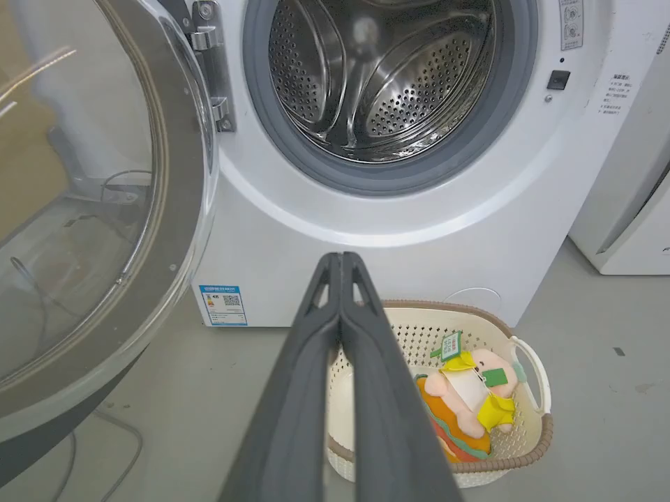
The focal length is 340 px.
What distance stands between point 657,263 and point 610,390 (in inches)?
16.00

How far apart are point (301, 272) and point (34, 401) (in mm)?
383

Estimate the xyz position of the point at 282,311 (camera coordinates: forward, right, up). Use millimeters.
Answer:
(629, -98, -111)

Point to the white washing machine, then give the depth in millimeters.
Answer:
(393, 231), 528 millimeters

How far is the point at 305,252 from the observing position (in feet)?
1.772

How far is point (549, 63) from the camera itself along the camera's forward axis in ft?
1.233

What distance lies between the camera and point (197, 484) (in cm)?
48.4

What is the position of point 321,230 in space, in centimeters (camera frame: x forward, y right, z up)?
(52.6, -2.3, 3.2)

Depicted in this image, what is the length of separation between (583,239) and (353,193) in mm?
731

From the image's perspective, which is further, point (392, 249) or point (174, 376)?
point (174, 376)

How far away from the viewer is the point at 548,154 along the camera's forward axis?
1.426 feet

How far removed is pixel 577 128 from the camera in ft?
1.324

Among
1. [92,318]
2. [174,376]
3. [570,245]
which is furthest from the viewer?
[570,245]

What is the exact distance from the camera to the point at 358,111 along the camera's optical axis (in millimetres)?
780

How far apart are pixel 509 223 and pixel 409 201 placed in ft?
0.508

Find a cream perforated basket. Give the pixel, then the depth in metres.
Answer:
[525, 424], 0.430 metres

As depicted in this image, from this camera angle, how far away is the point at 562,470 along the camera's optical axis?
0.488 metres

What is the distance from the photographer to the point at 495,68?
1.312 ft

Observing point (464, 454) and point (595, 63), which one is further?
point (464, 454)
